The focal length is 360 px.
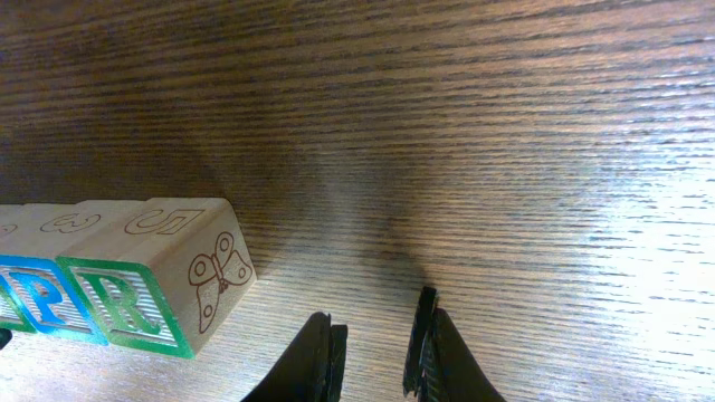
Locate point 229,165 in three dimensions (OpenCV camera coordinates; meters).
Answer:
(-0.033, -0.009, 0.095)

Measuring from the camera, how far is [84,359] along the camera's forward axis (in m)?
0.182

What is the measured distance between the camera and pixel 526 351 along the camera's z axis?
3.77 inches

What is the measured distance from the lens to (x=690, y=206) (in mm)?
67

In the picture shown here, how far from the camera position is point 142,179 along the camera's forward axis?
0.107m

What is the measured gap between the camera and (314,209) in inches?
3.69

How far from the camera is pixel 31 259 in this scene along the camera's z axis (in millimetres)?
88

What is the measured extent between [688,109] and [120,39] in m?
0.118

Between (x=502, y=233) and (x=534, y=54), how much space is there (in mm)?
38

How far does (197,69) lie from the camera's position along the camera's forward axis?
0.084m

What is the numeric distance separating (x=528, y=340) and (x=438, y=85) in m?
0.069

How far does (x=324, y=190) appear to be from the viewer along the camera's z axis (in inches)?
3.54

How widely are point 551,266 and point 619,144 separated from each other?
0.030m

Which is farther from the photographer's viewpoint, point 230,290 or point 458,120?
point 230,290

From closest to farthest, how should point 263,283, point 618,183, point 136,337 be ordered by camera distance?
point 618,183 < point 136,337 < point 263,283

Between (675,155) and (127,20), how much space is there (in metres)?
0.117

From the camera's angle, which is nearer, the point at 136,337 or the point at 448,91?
the point at 448,91

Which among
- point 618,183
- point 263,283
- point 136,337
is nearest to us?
point 618,183

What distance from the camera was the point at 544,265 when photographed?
0.082 m

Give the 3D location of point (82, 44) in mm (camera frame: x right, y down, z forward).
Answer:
(-69, -39, 91)

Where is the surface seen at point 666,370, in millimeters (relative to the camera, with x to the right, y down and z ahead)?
(75, 41, 86)

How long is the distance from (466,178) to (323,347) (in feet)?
0.152

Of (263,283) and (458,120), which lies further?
(263,283)
